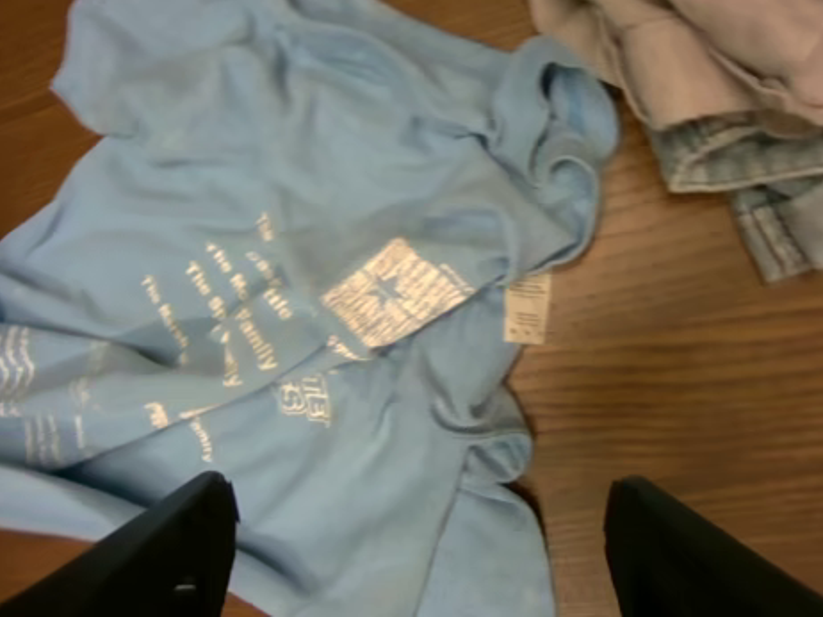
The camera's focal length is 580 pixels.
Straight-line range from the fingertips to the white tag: 20.8 centimeters.
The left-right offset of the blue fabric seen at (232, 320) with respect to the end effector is 11.2 centimeters to the left.
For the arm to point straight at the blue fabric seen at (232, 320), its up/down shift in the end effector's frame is 8.5 centimeters down.
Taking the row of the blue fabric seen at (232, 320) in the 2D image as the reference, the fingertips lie below it.
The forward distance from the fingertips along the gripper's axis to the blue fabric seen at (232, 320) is 23.1 centimeters.
